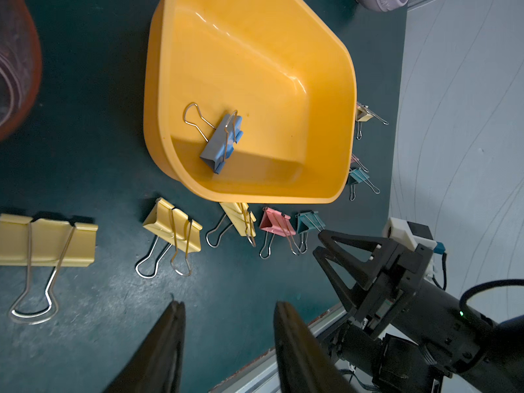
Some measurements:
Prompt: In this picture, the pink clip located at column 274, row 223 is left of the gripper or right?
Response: For the pink clip located at column 274, row 223, it's right.

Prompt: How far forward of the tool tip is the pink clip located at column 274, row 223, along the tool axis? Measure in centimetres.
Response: 16.1 cm ahead.

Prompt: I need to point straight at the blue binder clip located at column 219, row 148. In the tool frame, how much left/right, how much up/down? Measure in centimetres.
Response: To center the blue binder clip located at column 219, row 148 on the tool axis, the gripper moves 1.0 cm left and 2.9 cm up.

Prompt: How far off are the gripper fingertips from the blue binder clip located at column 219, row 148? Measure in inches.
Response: The fingertips are 5.5 in from the blue binder clip located at column 219, row 148.

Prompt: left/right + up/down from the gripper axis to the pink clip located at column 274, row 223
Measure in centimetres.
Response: To line the gripper up with the pink clip located at column 274, row 223 in its own frame, it should move 5.4 cm right and 6.8 cm down.

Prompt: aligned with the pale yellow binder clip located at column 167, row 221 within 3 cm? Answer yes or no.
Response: no

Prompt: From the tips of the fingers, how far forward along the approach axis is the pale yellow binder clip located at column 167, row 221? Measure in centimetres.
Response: 8.7 cm or so.

